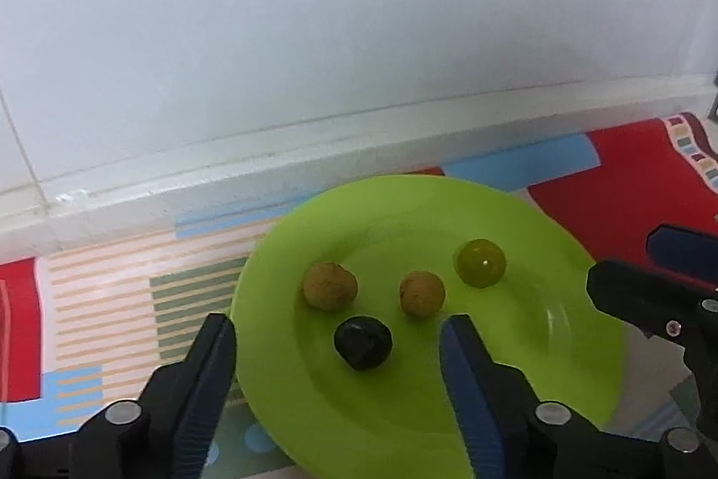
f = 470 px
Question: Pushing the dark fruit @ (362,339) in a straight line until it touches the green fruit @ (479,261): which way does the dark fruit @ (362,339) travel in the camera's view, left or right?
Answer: right

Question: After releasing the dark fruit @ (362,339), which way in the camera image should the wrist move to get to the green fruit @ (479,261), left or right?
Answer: right

